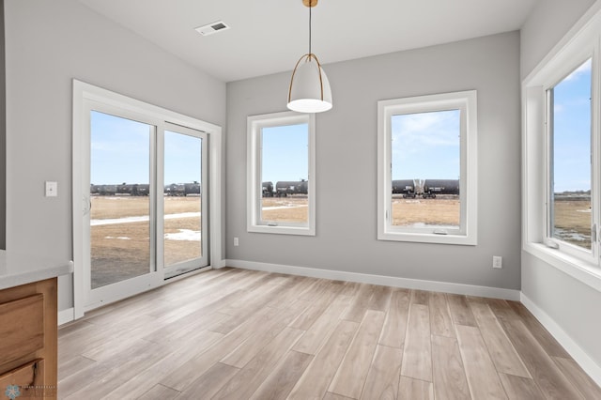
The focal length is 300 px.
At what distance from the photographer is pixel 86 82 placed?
2.79 meters

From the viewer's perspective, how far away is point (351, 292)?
3492mm

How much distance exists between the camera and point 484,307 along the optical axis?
3.01 m

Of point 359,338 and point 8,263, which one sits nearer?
point 8,263

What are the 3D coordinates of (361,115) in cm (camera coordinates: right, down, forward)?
(77, -107, 386)

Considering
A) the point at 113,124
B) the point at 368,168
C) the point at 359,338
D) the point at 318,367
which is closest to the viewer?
the point at 318,367

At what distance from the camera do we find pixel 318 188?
4098 mm

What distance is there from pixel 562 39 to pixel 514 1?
793 mm

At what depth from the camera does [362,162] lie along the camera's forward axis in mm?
3855

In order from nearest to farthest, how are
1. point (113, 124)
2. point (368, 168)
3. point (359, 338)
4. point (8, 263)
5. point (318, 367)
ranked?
1. point (8, 263)
2. point (318, 367)
3. point (359, 338)
4. point (113, 124)
5. point (368, 168)

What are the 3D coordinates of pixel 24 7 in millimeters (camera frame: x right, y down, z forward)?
(-2150, -1505, 2363)

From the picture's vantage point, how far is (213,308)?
2980mm

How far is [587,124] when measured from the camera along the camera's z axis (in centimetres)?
218

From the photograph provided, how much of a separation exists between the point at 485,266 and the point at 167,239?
148 inches

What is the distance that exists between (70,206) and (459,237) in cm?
393

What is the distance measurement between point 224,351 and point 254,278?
1.88 meters

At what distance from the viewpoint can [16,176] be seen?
2.33 m

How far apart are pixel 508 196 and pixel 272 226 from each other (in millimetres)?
2922

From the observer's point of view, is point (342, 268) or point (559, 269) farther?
point (342, 268)

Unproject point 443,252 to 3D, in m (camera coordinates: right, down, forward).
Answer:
(1.66, 0.60, 3.51)

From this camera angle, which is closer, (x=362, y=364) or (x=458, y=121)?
(x=362, y=364)

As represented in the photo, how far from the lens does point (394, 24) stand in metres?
3.12

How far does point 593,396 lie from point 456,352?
71 centimetres
